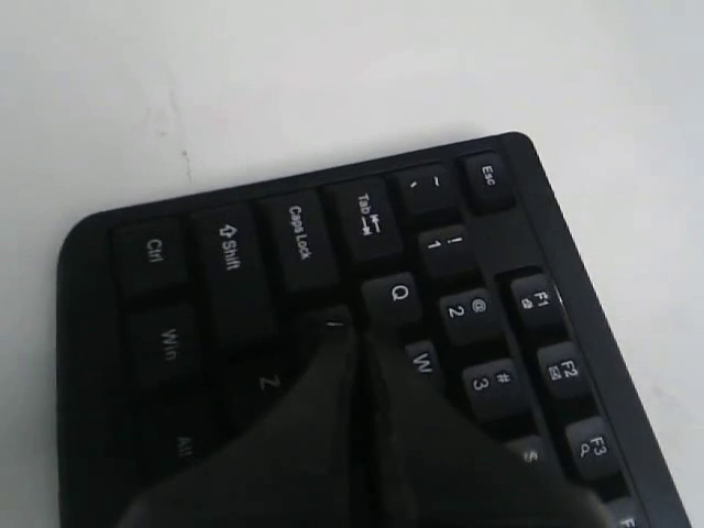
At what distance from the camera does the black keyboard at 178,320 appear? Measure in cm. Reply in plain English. Somewhere near 13cm.
